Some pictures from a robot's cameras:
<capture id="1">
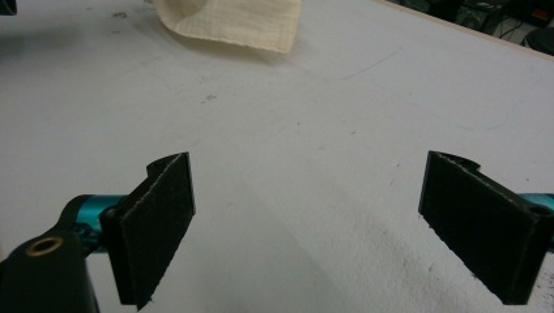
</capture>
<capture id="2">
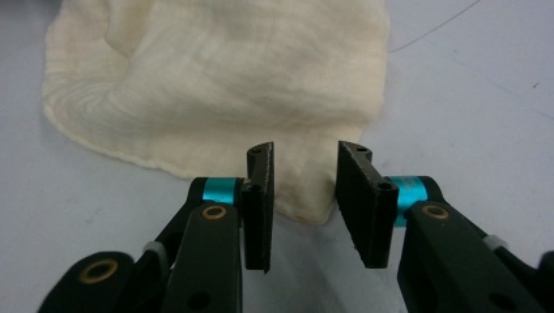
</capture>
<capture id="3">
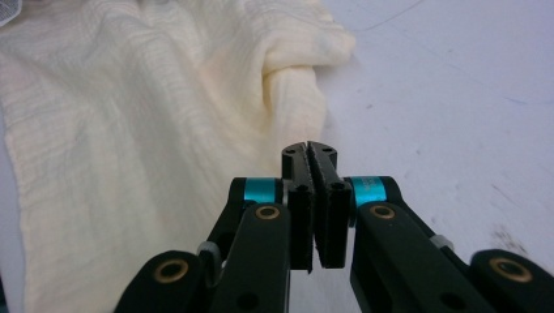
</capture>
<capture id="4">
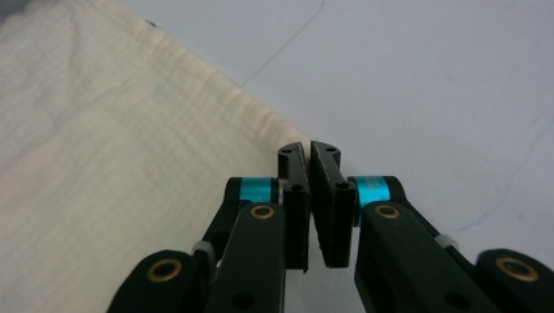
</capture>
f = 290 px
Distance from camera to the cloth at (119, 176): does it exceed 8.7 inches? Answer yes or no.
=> No
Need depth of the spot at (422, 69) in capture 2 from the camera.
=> From the lens, the spot at (422, 69) in capture 2 is about 5.4 inches away.
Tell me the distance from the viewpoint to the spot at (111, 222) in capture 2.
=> The camera sees the spot at (111, 222) in capture 2 at a depth of 4.3 inches.
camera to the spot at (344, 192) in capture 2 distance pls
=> The spot at (344, 192) in capture 2 sits 3.4 inches from the camera.
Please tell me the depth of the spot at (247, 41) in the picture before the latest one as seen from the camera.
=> Along the camera's viewing axis, the spot at (247, 41) in the picture before the latest one is 7.3 inches out.
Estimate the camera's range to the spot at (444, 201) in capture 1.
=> Judging by eye, the spot at (444, 201) in capture 1 is 3.5 inches from the camera.
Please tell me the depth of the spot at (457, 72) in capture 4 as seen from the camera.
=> The spot at (457, 72) in capture 4 sits 5.5 inches from the camera.
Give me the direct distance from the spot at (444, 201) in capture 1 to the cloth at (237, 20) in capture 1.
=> Taking depth into account, the spot at (444, 201) in capture 1 and the cloth at (237, 20) in capture 1 are 10.7 inches apart.
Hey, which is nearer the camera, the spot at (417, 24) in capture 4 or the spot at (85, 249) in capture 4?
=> Measured from the camera, the closer of the spot at (417, 24) in capture 4 and the spot at (85, 249) in capture 4 is the spot at (85, 249) in capture 4.
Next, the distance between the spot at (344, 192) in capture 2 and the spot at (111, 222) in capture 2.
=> Going straight from the spot at (344, 192) in capture 2 to the spot at (111, 222) in capture 2 covers 3.5 inches.
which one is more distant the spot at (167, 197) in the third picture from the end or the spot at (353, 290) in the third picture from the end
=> Of the spot at (167, 197) in the third picture from the end and the spot at (353, 290) in the third picture from the end, the camera is farther from the spot at (167, 197) in the third picture from the end.
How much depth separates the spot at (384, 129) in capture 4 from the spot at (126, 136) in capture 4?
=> The additional distance from the camera to the spot at (126, 136) in capture 4, beyond the spot at (384, 129) in capture 4, is 1.0 inches.
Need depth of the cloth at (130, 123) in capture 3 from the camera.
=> Along the camera's viewing axis, the cloth at (130, 123) in capture 3 is 7.3 inches out.
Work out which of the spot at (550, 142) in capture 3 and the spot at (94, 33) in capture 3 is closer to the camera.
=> Of the spot at (94, 33) in capture 3 and the spot at (550, 142) in capture 3, the one nearer the lens is the spot at (550, 142) in capture 3.
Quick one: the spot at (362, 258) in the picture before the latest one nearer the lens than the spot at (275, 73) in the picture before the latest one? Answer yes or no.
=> Yes
